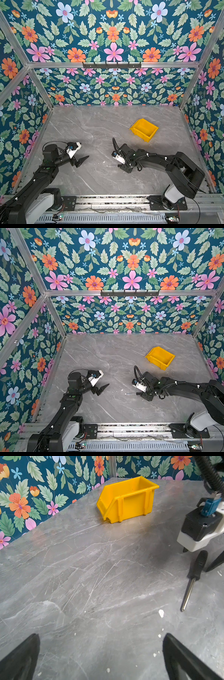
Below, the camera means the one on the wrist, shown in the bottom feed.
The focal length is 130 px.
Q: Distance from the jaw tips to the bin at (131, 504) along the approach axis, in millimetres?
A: 382 mm
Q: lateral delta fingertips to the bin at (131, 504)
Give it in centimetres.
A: Right 9.6 cm
